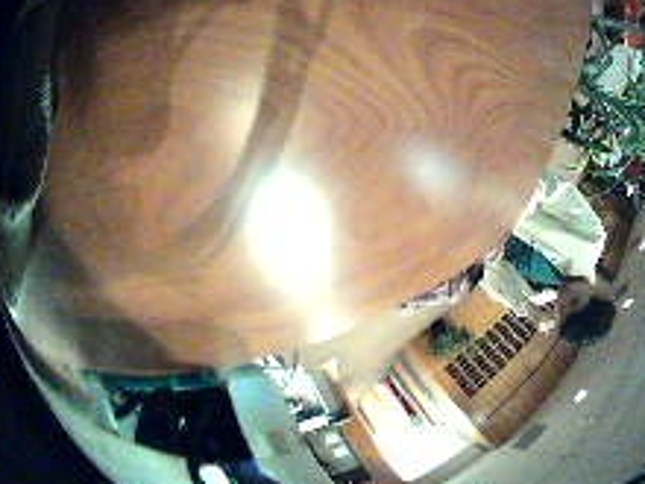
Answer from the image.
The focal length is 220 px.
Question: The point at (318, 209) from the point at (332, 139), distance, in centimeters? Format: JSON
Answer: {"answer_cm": 4.2}

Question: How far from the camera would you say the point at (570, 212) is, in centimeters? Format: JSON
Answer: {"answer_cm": 43.4}

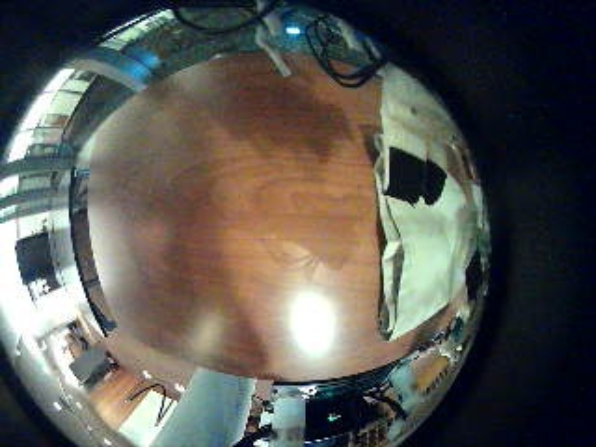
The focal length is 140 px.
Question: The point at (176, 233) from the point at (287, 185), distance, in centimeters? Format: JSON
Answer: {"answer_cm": 15.2}

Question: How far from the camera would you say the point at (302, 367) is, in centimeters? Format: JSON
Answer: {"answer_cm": 18.4}

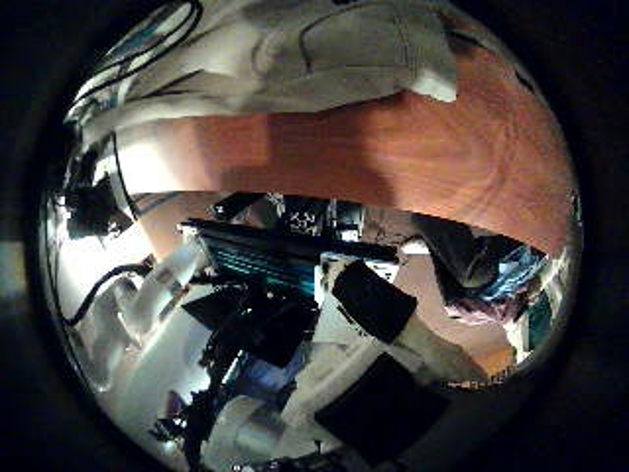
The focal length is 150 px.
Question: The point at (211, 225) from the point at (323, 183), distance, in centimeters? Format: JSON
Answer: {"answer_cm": 35.0}

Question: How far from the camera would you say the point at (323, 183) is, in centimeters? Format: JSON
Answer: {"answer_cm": 13.2}

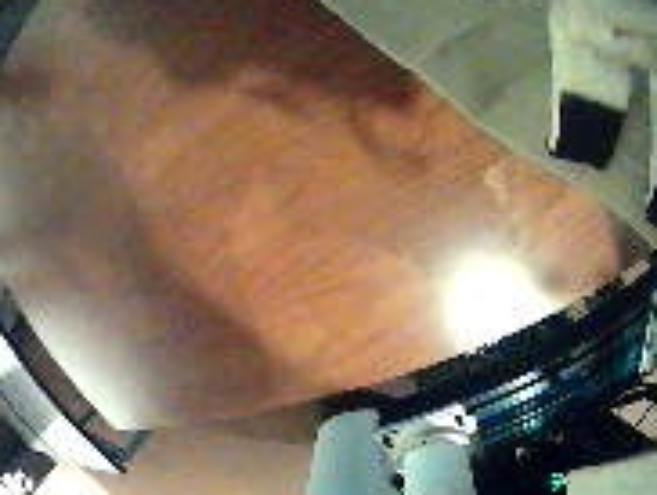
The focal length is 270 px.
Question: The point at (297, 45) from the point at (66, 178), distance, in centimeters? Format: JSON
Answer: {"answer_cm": 26.8}

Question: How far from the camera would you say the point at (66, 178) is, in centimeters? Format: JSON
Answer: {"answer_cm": 20.8}

